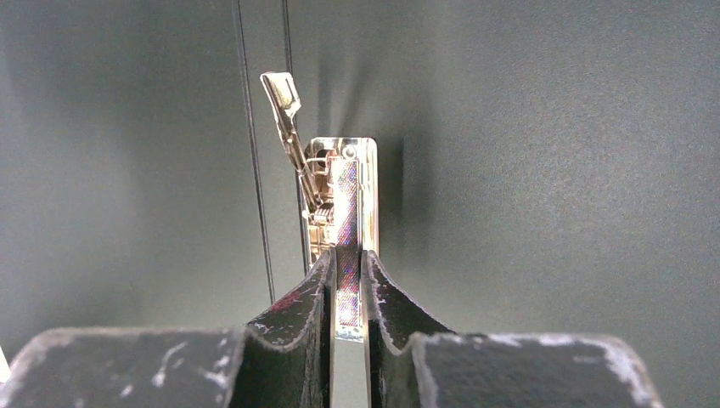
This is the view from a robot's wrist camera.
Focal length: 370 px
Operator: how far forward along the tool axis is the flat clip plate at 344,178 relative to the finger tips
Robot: 2.3 cm along the approach axis.
